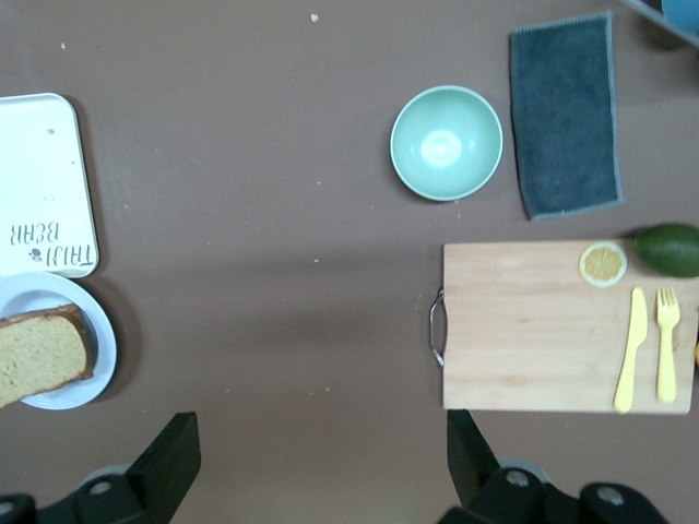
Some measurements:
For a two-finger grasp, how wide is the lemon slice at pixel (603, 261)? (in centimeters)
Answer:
Approx. 6.0 cm.
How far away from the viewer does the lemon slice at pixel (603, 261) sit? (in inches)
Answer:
Approx. 21.6 in.
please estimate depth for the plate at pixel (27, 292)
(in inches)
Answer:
Approx. 24.6 in.
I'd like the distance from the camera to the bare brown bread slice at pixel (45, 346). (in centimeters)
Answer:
Approx. 59.5 cm.
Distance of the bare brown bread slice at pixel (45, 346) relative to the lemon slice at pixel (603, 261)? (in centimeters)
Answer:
Approx. 77.5 cm.
